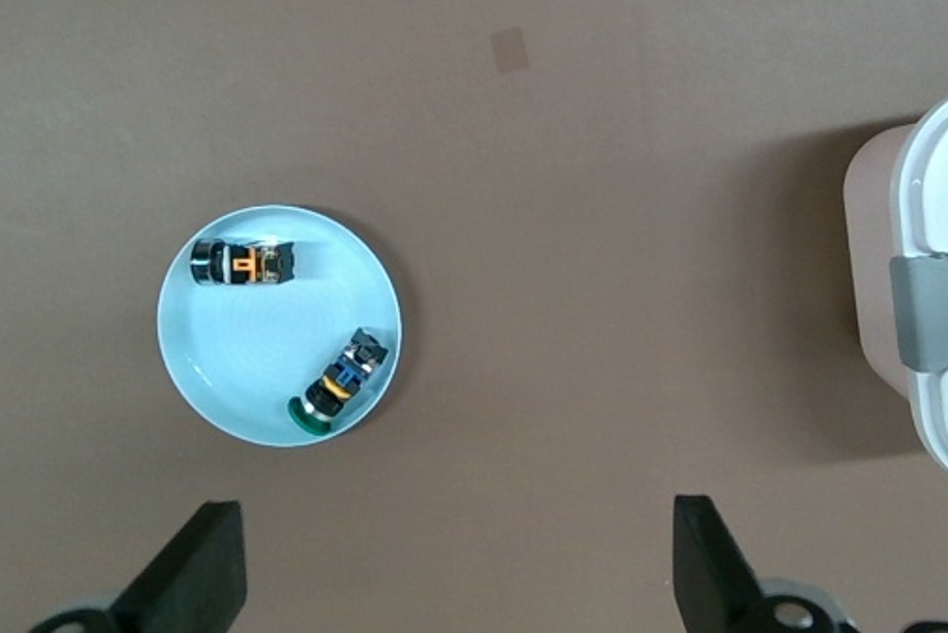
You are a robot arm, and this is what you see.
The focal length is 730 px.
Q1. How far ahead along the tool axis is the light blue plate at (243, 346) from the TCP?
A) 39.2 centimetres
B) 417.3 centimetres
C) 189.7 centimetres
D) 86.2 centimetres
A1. A)

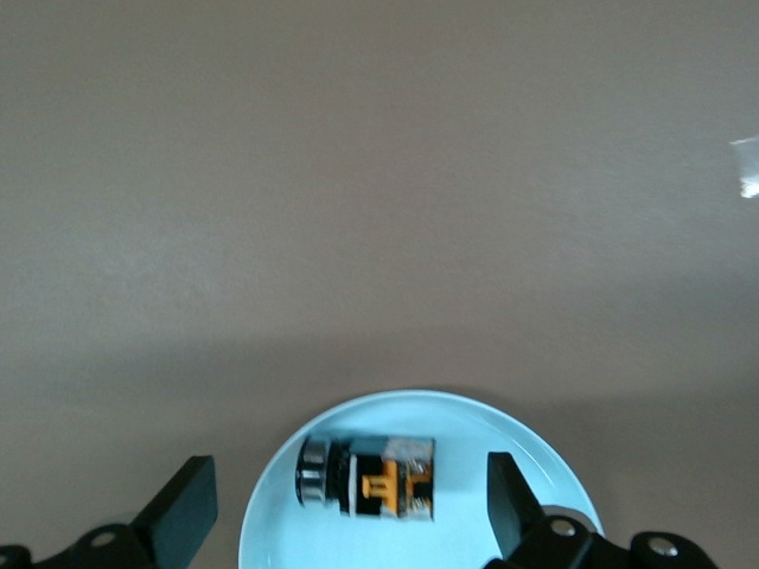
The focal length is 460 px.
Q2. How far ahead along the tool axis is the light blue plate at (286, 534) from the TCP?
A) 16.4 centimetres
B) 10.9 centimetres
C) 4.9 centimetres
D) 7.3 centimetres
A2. D)

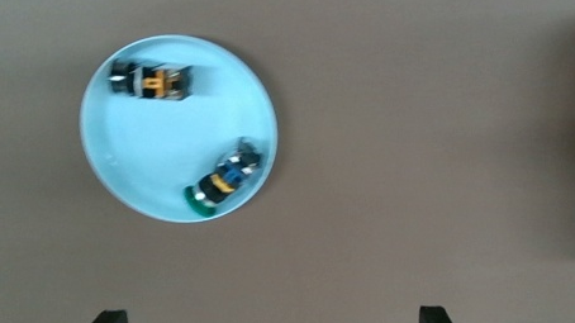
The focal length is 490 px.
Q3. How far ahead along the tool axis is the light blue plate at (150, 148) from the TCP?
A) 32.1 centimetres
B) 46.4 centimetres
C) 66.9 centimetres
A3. A)

